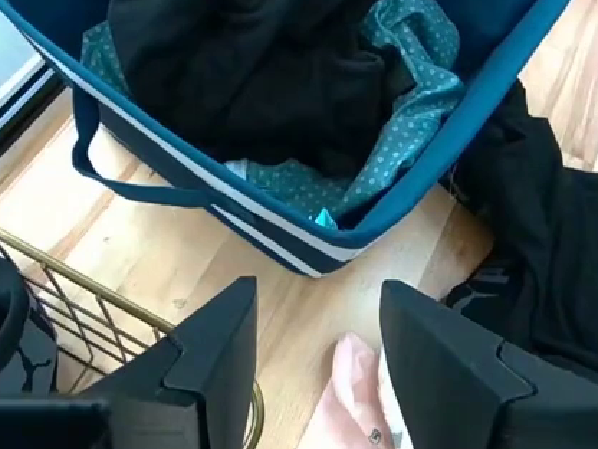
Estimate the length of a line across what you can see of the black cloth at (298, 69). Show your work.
Actual size ≈ 18.2 cm
Endpoints: (122, 69), (406, 69)
Size in the image = 406 - 122 = 284 px
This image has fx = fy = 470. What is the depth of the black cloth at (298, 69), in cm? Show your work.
Depth = focal length * actual size / size in the image = 470 * 18.2 / 284 = 30.1 cm
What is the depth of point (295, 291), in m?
0.327
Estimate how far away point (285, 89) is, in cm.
29.0
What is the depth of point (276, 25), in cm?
28.3
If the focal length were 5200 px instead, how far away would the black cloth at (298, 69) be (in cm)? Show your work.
Depth = focal length * actual size / size in the image = 5200 * 18.2 / 284 = 333.2 cm
